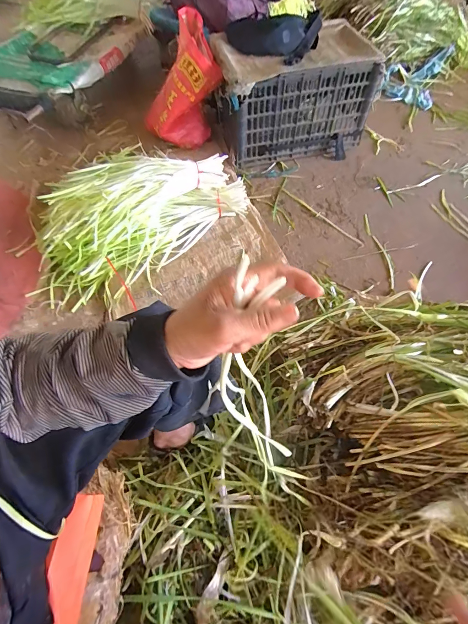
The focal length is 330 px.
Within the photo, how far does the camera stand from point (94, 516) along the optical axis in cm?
50.8

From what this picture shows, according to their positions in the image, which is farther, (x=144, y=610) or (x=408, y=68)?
(x=408, y=68)

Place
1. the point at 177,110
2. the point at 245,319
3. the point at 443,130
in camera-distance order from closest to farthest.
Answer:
the point at 245,319 < the point at 177,110 < the point at 443,130

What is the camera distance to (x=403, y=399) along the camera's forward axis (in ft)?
2.034

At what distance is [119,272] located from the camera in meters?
0.993

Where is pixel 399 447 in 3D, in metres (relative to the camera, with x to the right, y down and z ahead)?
(0.283, 0.232, 0.559)

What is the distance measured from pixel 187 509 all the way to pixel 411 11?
6.921 ft

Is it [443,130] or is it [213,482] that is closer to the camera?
[213,482]

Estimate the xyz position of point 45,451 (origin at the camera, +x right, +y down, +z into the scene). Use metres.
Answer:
(-0.221, 0.164, 0.383)

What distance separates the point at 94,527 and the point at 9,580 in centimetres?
15.4

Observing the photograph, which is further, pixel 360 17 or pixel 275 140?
pixel 360 17

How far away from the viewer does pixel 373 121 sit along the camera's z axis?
137.9 centimetres

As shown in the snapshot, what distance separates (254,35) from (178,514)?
139.5 cm

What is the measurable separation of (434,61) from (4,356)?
214.6cm

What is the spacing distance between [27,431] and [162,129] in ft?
4.055

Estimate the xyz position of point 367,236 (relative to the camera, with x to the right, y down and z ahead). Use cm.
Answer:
(43.8, -24.8, 107.1)

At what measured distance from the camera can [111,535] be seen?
1.714 feet

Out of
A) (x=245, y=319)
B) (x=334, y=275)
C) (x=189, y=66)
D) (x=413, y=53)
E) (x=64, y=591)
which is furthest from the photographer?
(x=413, y=53)

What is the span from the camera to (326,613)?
0.559 metres

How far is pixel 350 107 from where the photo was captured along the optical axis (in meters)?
1.170

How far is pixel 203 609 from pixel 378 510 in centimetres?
33.6

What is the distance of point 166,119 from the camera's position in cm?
122.7

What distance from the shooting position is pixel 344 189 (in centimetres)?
118.9
